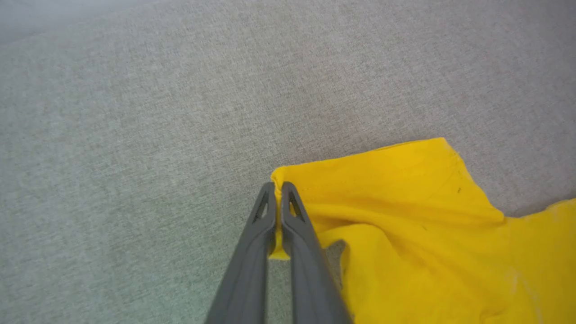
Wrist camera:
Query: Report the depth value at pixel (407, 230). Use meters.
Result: About 0.126 m
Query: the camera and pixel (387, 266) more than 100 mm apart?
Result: Yes
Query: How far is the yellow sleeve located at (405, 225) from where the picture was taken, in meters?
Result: About 0.126 m
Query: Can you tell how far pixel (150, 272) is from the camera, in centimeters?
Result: About 10.8 cm
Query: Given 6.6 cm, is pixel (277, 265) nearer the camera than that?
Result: No
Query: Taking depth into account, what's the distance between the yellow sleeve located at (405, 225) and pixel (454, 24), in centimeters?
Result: About 18.4 cm
